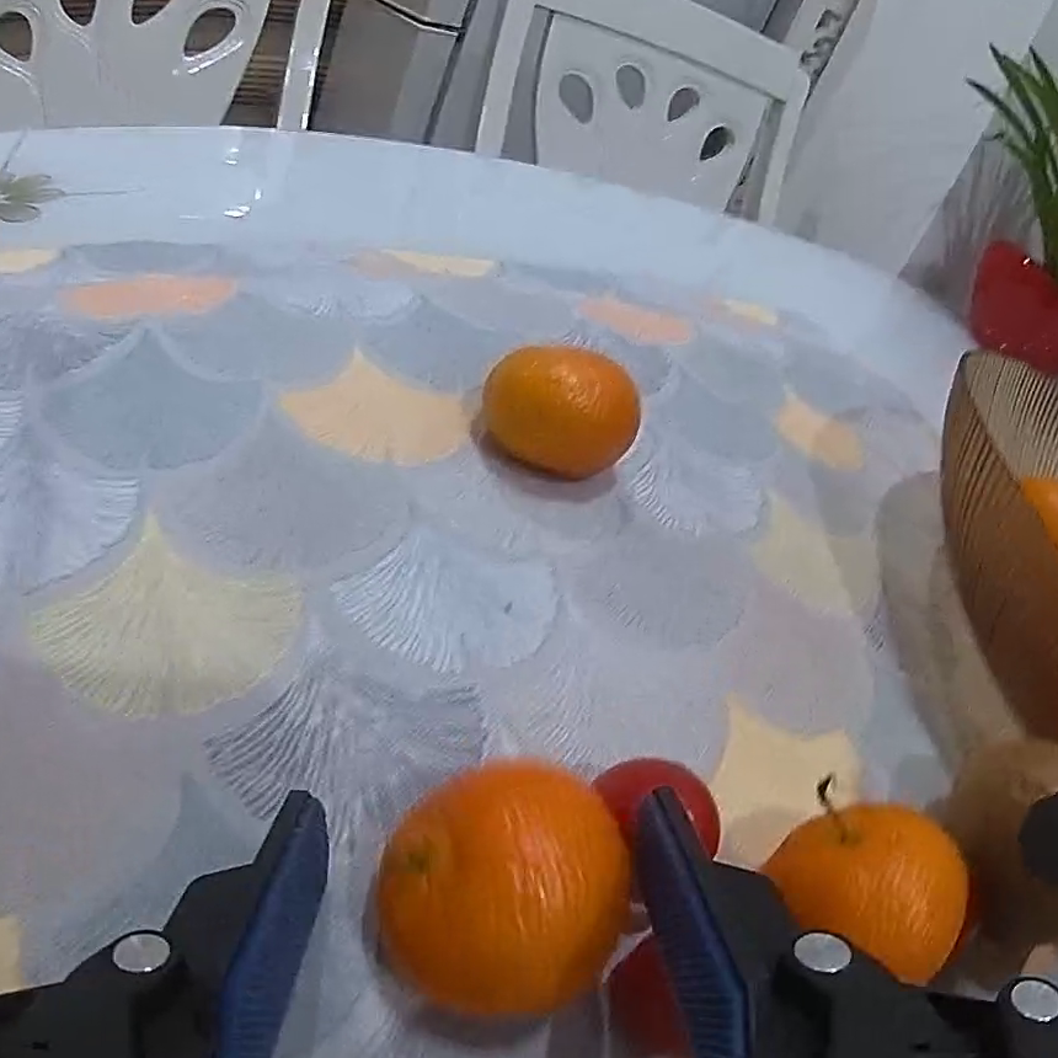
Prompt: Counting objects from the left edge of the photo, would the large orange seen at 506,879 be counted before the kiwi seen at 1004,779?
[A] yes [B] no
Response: A

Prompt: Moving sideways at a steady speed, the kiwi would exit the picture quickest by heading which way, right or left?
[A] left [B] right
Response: B

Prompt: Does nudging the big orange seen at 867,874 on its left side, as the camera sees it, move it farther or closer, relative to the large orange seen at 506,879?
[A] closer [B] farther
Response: B

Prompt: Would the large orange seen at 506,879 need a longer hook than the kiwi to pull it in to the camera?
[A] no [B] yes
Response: A

